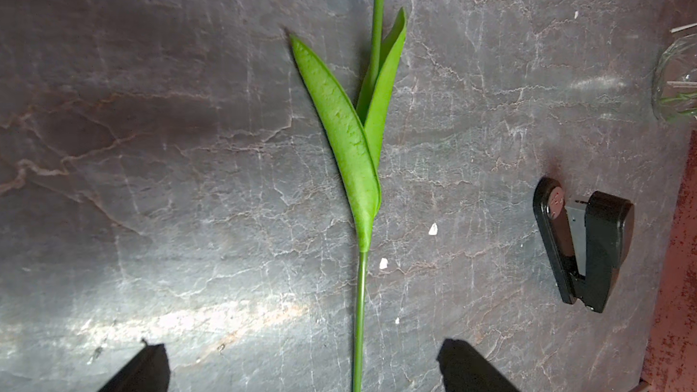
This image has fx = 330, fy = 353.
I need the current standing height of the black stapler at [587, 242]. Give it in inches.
2.3in

